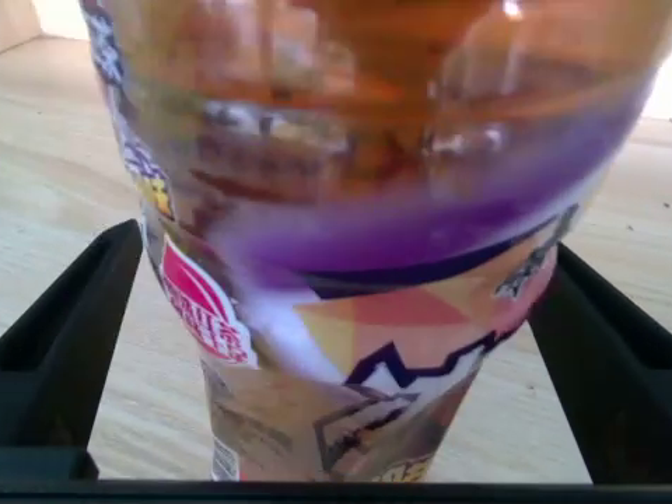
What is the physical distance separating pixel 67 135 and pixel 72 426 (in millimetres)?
347

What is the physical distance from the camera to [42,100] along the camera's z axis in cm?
39.4

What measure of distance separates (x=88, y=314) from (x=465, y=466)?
0.16 metres

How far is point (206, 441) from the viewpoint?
0.18 meters

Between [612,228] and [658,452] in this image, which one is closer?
[658,452]

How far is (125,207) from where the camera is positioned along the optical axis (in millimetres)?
287

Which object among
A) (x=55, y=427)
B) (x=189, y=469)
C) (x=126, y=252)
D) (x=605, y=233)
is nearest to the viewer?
(x=55, y=427)

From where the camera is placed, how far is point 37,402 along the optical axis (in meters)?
0.07

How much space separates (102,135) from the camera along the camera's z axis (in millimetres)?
352

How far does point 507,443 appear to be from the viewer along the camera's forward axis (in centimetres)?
19.7

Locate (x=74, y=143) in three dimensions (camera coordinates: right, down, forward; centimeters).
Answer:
(-20.7, -8.6, 34.2)

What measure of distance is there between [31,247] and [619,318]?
28.5 centimetres

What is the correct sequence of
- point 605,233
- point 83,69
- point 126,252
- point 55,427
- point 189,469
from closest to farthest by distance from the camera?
point 55,427, point 126,252, point 189,469, point 605,233, point 83,69

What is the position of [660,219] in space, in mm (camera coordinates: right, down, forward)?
(209, -22, 318)

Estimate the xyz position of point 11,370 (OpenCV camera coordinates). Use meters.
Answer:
(-0.054, 0.020, 0.071)

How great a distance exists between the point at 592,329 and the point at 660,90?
16.55 inches

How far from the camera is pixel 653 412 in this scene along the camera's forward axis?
75mm

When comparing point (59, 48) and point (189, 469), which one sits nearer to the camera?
point (189, 469)

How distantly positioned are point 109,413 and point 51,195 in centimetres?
17.9

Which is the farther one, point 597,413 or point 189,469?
point 189,469

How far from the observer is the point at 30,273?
9.42 inches

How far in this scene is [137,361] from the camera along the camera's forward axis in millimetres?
207
